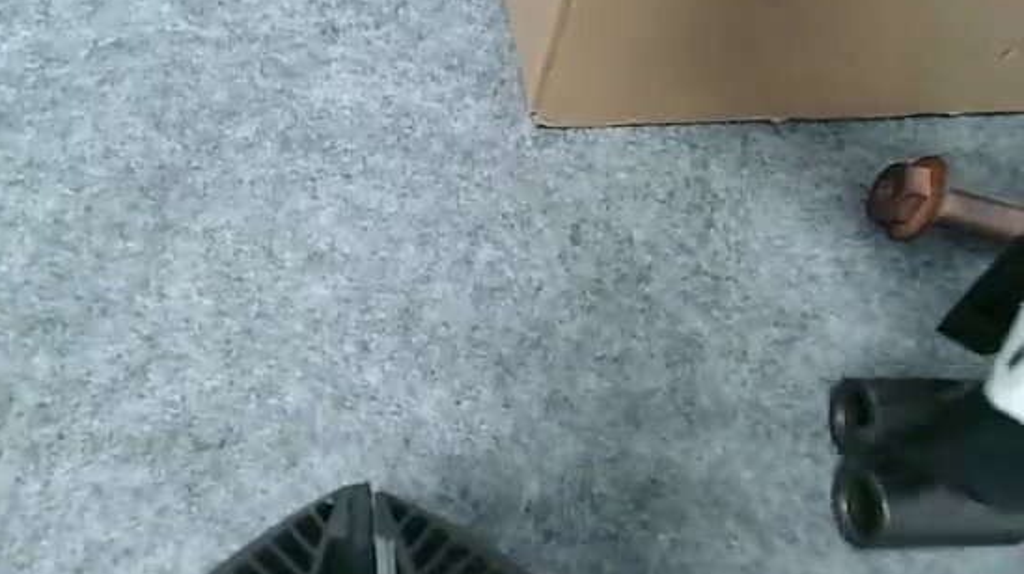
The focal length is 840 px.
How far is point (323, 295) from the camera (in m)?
0.191
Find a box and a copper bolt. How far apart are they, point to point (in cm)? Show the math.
Box: pixel (644, 19), depth ~ 18.8 cm
Copper bolt: pixel (909, 198), depth ~ 20.1 cm
Offset across the image ~ 7.6 cm
Depth offset = 20.1 - 18.8 = 1.3 cm
Distance = sqrt(offset across the image**2 + depth offset**2) = sqrt(7.6**2 + 1.3**2) = 7.7 cm
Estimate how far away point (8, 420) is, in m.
0.173
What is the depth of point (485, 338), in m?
0.191
